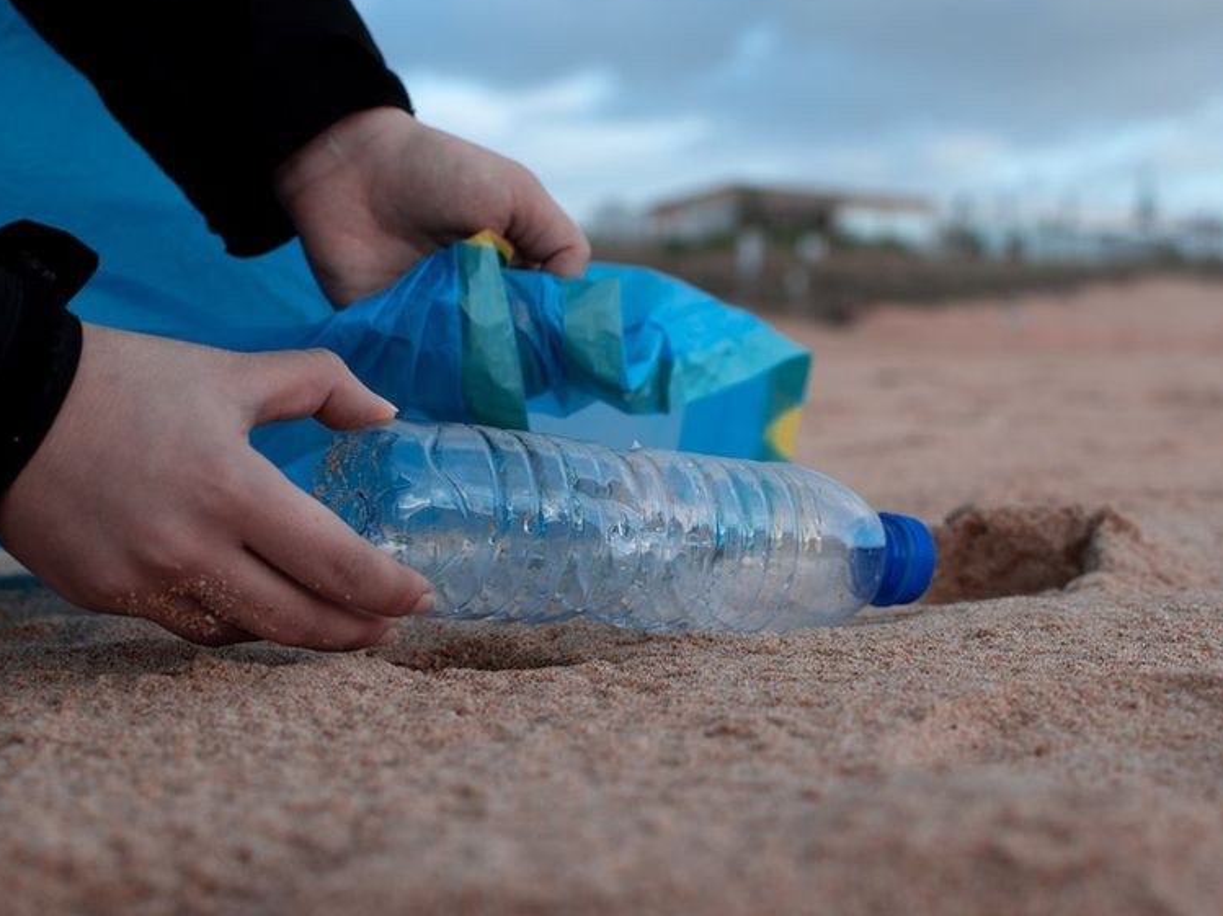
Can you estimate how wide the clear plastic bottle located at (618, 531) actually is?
6.1 cm
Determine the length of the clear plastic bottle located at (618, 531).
21.8 cm
